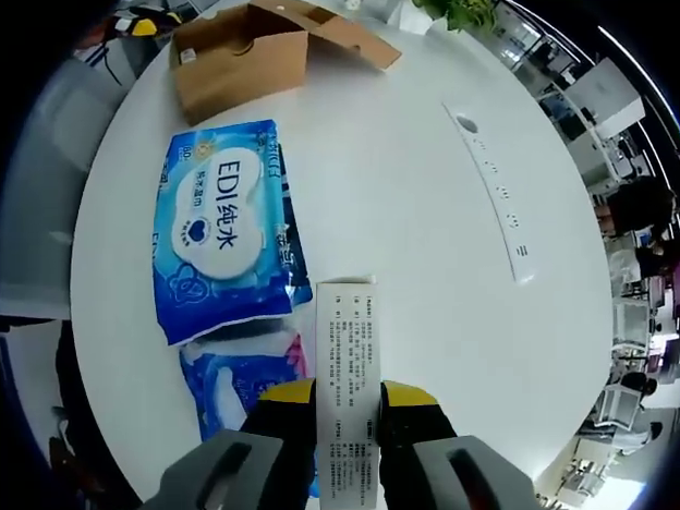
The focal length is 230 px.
- Estimate the distance from the camera to the narrow white printed carton near <349, 353>. [cm]
- 8.7 cm.
- Estimate the distance from the camera to the long white power strip near <493, 194>. [cm]
- 25.3 cm.
- Along the viewing direction, how far away is pixel <281, 260> (cm)?
- 14.7 cm.
- How far off is pixel <213, 397> from whoever took this picture (cm)?
- 10.3 cm.
